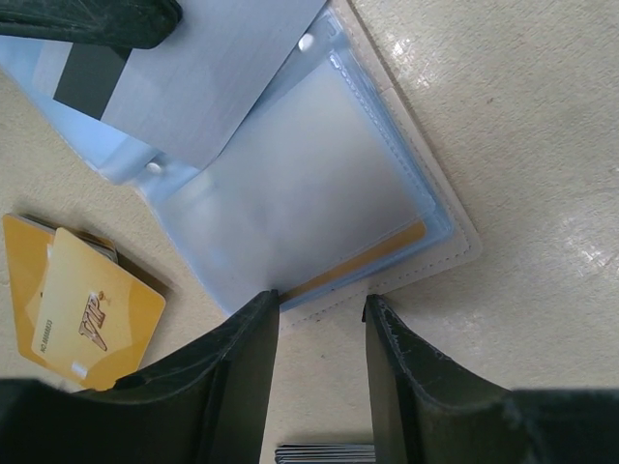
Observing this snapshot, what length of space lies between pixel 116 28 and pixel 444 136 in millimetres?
92

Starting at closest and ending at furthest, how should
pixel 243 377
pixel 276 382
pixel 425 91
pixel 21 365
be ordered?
pixel 243 377
pixel 425 91
pixel 276 382
pixel 21 365

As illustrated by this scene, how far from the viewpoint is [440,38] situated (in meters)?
0.11

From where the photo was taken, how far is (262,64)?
0.12m

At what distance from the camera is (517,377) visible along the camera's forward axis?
0.14 metres

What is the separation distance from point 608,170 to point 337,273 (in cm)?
8.6

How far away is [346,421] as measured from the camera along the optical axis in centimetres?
17.8

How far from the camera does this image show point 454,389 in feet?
0.22

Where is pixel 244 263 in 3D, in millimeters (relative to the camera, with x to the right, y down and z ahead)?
(-24, 12, 156)

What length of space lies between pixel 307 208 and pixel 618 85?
0.09 meters

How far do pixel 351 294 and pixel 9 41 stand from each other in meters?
0.13

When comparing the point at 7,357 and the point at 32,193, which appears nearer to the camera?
the point at 32,193

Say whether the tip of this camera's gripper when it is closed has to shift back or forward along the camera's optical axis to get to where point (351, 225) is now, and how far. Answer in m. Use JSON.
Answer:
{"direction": "back", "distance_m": 0.019}

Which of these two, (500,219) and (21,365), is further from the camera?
(21,365)

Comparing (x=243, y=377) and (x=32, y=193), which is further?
(x=32, y=193)

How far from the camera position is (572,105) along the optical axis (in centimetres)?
10.5

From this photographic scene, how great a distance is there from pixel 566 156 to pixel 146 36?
11.7 cm

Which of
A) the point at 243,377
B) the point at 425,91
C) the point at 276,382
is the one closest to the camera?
the point at 243,377

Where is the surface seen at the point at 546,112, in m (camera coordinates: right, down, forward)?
(0.065, -0.032, 0.107)

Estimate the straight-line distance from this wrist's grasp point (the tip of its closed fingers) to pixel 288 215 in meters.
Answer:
0.03

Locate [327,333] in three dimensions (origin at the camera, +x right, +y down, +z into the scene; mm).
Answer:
(7, 40, 163)

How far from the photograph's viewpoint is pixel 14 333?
0.24 metres

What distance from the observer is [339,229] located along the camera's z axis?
132mm

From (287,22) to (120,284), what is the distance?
4.83 inches

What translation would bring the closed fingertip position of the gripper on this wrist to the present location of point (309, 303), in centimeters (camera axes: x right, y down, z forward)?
(-0.4, 0.2, 1.2)

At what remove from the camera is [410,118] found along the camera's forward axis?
0.396ft

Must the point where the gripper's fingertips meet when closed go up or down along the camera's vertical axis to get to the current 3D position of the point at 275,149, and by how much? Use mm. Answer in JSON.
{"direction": "up", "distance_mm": 51}
